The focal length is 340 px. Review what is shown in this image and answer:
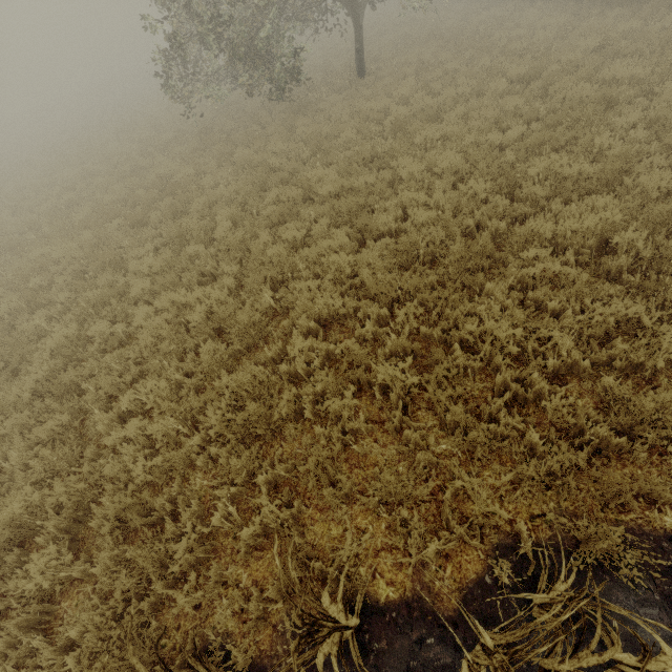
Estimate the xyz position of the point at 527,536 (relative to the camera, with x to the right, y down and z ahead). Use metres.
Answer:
(1.82, 1.90, 3.19)

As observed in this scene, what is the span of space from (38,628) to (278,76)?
51.8 feet

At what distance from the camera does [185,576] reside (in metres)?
3.69

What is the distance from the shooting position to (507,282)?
506 cm

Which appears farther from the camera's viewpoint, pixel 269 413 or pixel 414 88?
pixel 414 88

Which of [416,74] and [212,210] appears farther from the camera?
[416,74]

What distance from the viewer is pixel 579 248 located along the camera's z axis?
520cm

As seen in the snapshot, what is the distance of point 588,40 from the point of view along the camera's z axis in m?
10.4

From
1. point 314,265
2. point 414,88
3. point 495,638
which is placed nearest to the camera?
point 495,638

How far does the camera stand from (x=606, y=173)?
5625 millimetres

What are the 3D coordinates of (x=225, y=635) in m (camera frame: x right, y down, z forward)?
(-1.08, 2.91, 3.27)

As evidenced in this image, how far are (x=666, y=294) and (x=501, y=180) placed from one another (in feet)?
12.7

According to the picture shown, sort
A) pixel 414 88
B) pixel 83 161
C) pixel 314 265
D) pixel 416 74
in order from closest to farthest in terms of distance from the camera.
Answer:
pixel 314 265, pixel 414 88, pixel 416 74, pixel 83 161

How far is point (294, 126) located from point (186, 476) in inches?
502

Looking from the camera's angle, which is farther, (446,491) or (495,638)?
(446,491)

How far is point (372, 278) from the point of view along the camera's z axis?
5.61 metres

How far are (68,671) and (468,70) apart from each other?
54.5 feet

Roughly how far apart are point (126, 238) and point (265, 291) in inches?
242

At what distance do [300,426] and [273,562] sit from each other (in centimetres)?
149

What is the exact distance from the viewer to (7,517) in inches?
162

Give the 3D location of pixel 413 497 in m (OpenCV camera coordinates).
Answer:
(0.82, 1.71, 3.57)

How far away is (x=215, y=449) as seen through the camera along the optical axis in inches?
175

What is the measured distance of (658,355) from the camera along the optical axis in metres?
3.53
